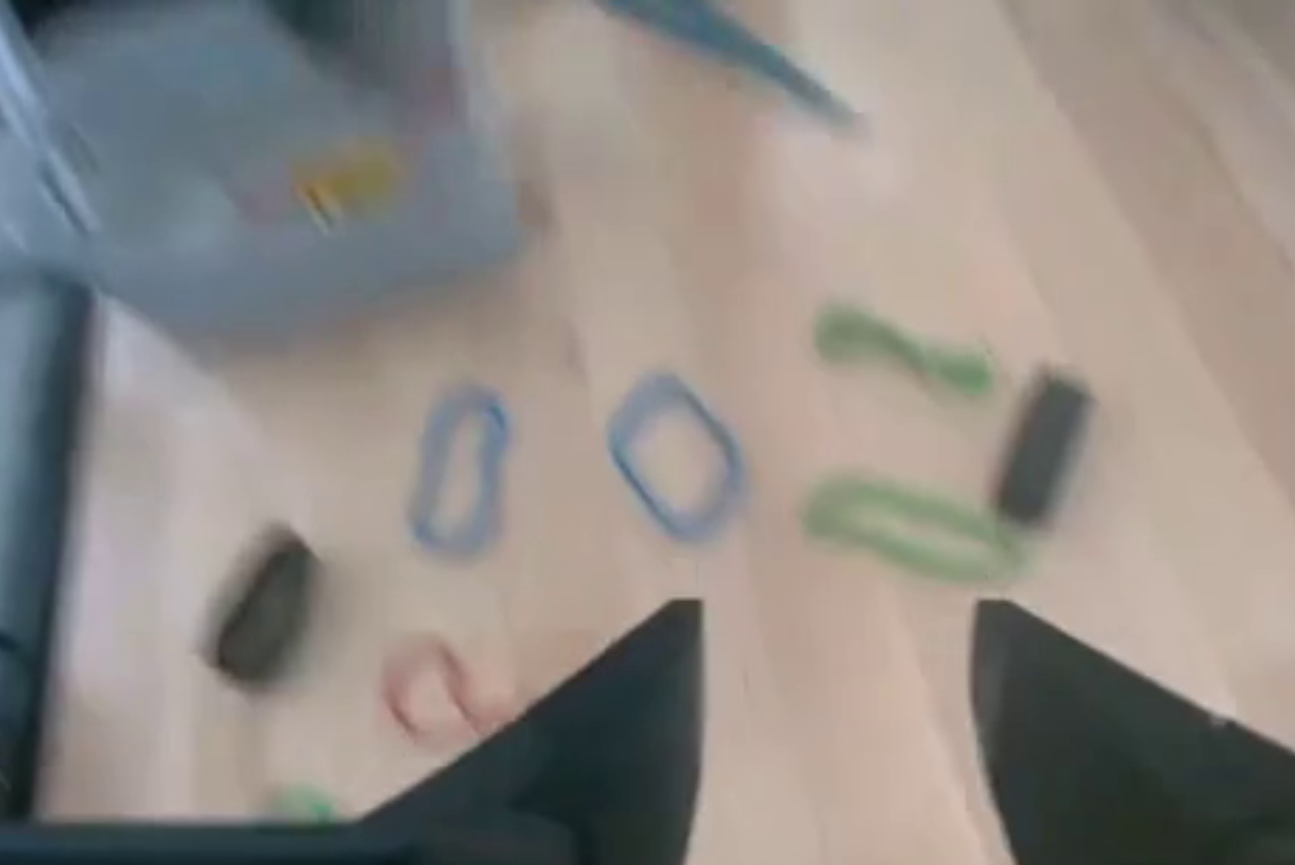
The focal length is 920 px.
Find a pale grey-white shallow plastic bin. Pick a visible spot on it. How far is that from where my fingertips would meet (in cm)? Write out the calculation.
Where the fingertips would meet: pixel (824, 660), depth ≈ 10.9 cm
Pale grey-white shallow plastic bin: pixel (173, 102), depth ≈ 44.6 cm
Forward = object depth - fingertip depth = 44.6 - 10.9 = 33.7 cm
Right of the fingertips ≈ -28.6 cm
Down from the fingertips ≈ -21.5 cm
Total distance = √(forward² + right² + down²) = √(33.7² + (-28.6)² + (-21.5)²) = 49.2 cm
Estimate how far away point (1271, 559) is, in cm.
31.2
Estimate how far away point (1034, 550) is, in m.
0.33
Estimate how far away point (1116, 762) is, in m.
0.07
